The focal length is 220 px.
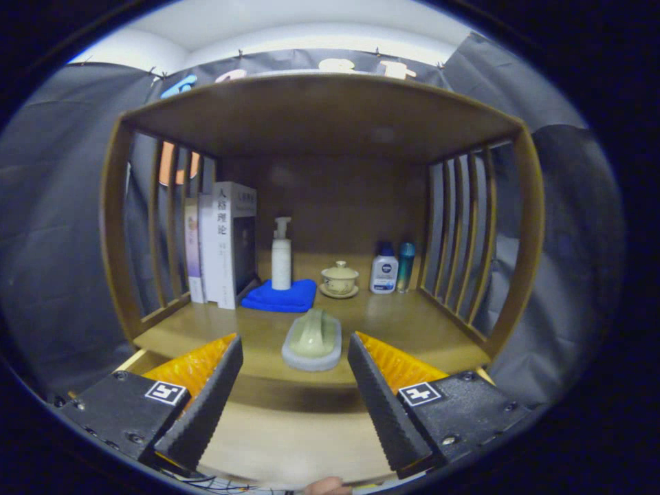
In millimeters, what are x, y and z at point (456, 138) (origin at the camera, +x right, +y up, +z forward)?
(227, 214, 288)

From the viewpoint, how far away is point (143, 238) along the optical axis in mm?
766

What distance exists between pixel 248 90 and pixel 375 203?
393 millimetres

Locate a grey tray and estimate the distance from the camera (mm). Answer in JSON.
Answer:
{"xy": [312, 340], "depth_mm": 238}

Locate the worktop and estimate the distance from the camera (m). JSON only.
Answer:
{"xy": [404, 330], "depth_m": 0.334}

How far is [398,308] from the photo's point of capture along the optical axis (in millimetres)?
430

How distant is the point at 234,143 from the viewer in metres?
0.366

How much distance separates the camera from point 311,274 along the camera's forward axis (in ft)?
1.769

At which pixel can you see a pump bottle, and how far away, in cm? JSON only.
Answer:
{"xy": [281, 256], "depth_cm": 47.7}

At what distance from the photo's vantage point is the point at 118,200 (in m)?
0.182

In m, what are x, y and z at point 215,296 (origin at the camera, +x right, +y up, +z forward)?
(-0.218, -0.109, 0.376)

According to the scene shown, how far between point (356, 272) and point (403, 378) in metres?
0.401

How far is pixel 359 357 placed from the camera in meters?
0.120

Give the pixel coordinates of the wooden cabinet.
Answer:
(531, 227)

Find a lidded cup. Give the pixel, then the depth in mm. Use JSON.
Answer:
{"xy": [339, 278], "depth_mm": 452}

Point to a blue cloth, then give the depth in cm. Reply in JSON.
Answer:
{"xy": [280, 295], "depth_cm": 41.7}

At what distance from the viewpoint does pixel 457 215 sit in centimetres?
36.9

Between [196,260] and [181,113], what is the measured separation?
0.995 ft

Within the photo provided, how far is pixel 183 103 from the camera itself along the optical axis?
7.11 inches

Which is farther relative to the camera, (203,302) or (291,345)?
(203,302)

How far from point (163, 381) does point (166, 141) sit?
422 mm

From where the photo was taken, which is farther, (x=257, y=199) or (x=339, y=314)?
(x=257, y=199)

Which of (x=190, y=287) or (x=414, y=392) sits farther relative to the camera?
(x=190, y=287)
